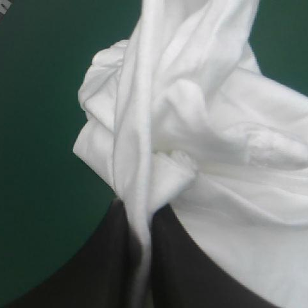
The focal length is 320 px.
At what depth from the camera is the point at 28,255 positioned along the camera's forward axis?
0.365 metres

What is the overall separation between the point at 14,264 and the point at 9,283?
21 mm

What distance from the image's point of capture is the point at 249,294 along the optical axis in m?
0.067

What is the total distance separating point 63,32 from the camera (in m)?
0.455

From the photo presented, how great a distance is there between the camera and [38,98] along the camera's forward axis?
439 millimetres

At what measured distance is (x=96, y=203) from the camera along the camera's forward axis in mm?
336

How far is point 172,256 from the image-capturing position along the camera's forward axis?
0.267 feet

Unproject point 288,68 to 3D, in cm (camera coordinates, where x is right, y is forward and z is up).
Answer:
(10.8, 26.1, 6.9)

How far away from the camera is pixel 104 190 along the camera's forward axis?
33.5 centimetres

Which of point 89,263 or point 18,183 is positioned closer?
point 89,263

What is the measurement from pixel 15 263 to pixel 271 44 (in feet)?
1.170

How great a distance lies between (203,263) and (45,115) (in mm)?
386

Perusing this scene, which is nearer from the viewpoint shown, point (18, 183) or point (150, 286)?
point (150, 286)

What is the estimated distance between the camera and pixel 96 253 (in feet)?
0.268

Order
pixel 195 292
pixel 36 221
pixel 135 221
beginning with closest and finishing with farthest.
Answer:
1. pixel 195 292
2. pixel 135 221
3. pixel 36 221

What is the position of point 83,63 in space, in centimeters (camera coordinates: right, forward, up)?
(-9.4, 41.2, 12.1)

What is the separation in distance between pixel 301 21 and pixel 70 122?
267mm
